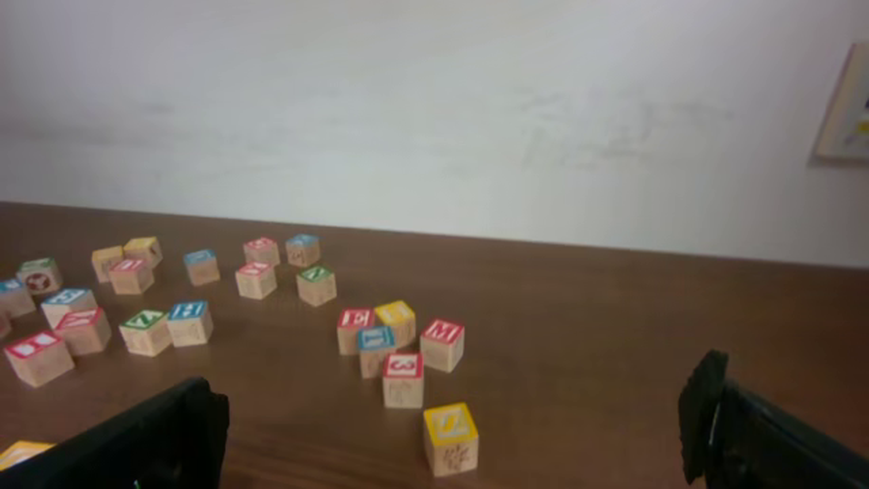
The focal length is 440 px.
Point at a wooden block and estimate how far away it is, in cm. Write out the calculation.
Location: (451, 435)
Endpoints: (425, 445), (477, 434)
Size in the image = sqrt((477 - 425)^2 + (445 - 434)^2) = 53 px
Actual size ≈ 3.4 cm
Depth = focal length * actual size / size in the image = 440 * 3.4 / 53 = 28.2 cm
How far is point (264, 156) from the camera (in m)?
0.660
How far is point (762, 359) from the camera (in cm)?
40.2
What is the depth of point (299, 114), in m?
0.622
